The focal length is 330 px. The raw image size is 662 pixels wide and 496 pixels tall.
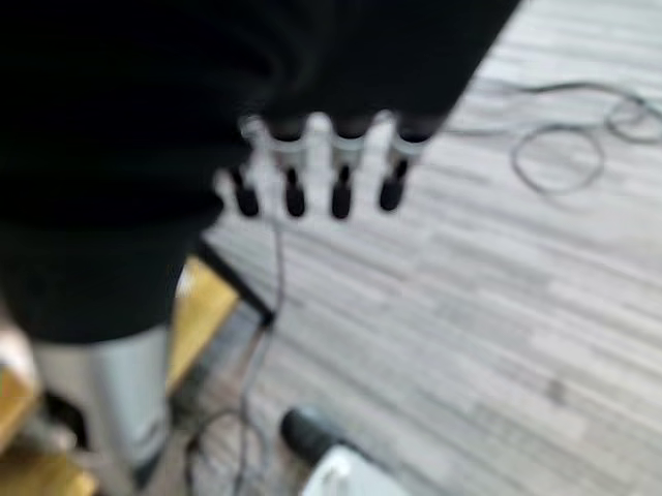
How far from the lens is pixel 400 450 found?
512mm

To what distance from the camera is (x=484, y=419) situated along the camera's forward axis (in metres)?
0.514

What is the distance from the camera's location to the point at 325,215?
770 millimetres

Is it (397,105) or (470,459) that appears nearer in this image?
(397,105)

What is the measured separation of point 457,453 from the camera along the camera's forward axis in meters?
0.498

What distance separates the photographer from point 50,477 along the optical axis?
472mm

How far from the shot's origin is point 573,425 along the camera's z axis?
1.610 feet

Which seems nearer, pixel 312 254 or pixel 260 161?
pixel 312 254

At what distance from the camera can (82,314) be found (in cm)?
6.3

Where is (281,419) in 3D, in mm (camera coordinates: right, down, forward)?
(-58, 261, 548)

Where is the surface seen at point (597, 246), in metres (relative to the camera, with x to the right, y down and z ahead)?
(0.536, -0.033, 0.623)

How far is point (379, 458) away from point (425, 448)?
73 mm

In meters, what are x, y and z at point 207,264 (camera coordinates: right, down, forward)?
(-0.141, 0.000, 0.420)

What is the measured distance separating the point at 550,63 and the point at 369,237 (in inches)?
29.62

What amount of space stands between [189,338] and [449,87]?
54.7 cm

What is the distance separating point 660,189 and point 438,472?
72.4 centimetres

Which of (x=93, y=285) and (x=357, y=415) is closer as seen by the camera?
(x=93, y=285)

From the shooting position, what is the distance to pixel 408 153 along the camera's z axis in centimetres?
12.2

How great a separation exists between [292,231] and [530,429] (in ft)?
1.865

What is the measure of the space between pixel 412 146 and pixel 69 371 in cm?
11.8

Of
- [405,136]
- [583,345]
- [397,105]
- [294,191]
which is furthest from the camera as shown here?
[583,345]

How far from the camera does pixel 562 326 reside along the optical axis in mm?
563

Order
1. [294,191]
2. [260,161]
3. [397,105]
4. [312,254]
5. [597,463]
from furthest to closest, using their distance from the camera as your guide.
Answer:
1. [260,161]
2. [312,254]
3. [597,463]
4. [294,191]
5. [397,105]
